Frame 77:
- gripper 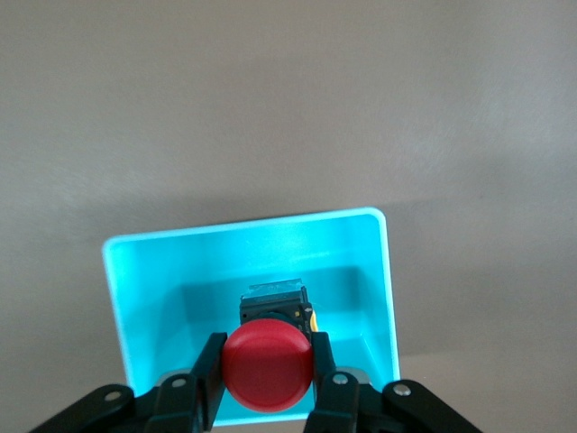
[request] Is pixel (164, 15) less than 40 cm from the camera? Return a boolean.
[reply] true
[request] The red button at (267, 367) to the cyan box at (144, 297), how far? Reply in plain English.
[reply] Measured in 3D, the distance from the red button at (267, 367) to the cyan box at (144, 297) is 10.1 cm.
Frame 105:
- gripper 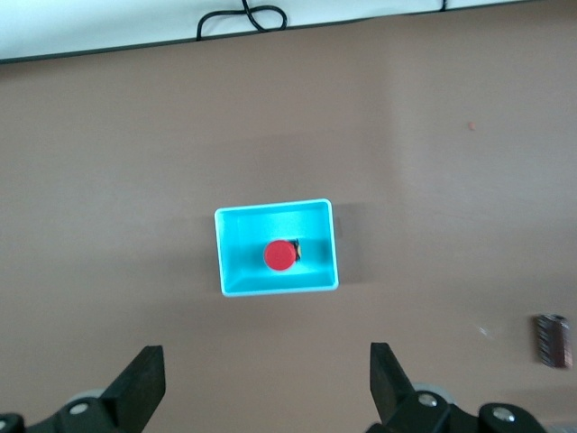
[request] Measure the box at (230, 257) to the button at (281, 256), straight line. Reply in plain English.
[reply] The box at (230, 257) and the button at (281, 256) sit about 8.2 cm from each other.
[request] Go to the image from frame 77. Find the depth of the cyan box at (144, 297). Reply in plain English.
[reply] The cyan box at (144, 297) has a depth from the camera of 20.2 cm.
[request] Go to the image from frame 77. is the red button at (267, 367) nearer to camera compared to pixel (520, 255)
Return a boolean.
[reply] true
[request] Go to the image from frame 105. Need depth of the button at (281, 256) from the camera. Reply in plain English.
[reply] The button at (281, 256) is at a depth of 41.3 cm.
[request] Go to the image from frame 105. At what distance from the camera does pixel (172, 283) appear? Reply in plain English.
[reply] The distance from the camera to pixel (172, 283) is 51.0 cm.
